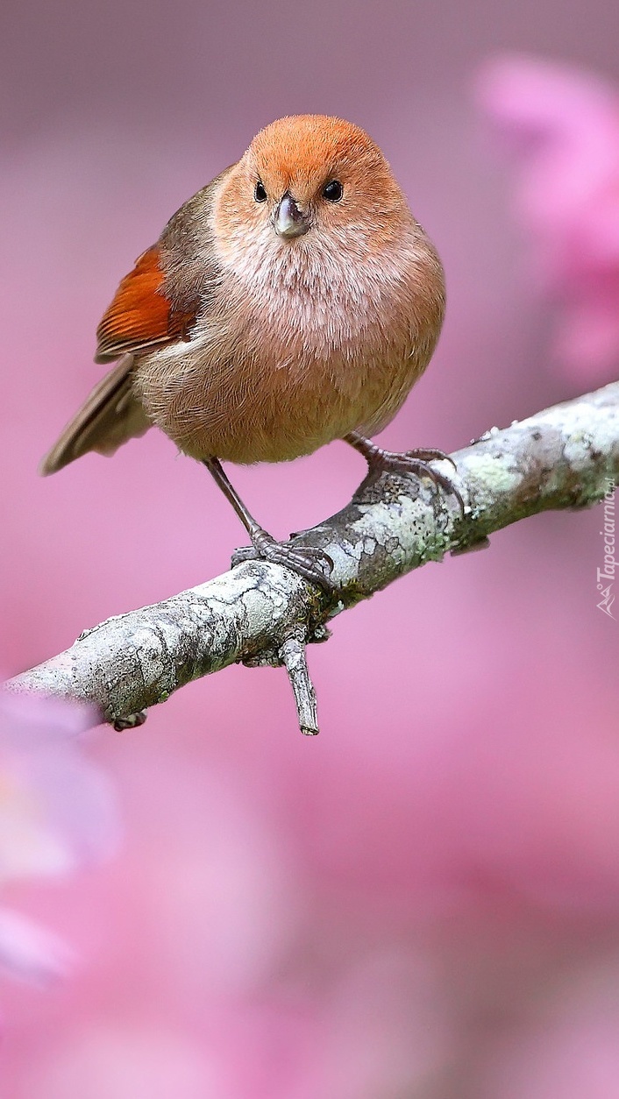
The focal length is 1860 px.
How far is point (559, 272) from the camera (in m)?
0.311
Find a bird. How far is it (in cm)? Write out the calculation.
Location: (272, 319)
Opposite edges: (47, 474), (387, 164)
Size in pixels = sqrt((387 - 47)^2 + (474 - 164)^2) = 460 px
Physical size ≈ 7.8 cm
Depth = focal length * physical size / size in pixels = 1860 * 7.8 / 460 = 31.5 cm
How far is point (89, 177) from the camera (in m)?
0.414
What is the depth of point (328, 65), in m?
0.402
